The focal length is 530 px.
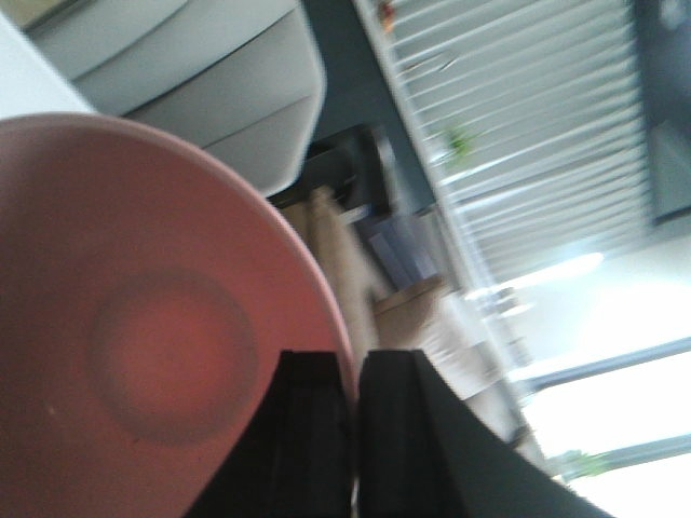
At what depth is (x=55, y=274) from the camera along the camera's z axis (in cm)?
16.6

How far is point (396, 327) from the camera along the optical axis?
164.4cm

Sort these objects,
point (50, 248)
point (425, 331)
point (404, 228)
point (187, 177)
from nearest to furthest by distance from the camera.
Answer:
point (187, 177)
point (50, 248)
point (425, 331)
point (404, 228)

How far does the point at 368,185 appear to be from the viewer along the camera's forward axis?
1974 millimetres

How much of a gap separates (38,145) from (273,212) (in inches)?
2.51

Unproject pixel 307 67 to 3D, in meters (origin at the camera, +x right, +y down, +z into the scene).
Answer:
(-0.071, -0.358, 1.067)

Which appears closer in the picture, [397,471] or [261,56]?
[397,471]

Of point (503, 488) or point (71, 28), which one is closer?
point (503, 488)

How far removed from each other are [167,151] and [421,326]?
5.034 ft

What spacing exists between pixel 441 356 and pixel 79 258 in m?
1.666

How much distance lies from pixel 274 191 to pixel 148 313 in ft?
3.007

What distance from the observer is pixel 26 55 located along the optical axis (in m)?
0.490

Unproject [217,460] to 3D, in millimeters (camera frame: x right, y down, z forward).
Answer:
(-39, 67, 167)

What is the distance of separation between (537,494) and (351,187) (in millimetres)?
1923

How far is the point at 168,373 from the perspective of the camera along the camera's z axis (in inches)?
7.01

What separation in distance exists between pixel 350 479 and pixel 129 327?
11.6 cm

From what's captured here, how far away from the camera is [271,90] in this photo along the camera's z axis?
105.9 centimetres

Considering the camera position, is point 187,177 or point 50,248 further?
point 50,248

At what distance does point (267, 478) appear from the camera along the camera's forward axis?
0.082 meters

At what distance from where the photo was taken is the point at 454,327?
172.8cm

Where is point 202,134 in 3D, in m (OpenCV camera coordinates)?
(-0.280, -0.224, 1.066)

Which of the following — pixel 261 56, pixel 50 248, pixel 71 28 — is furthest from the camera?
pixel 261 56

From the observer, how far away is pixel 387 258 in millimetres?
1950
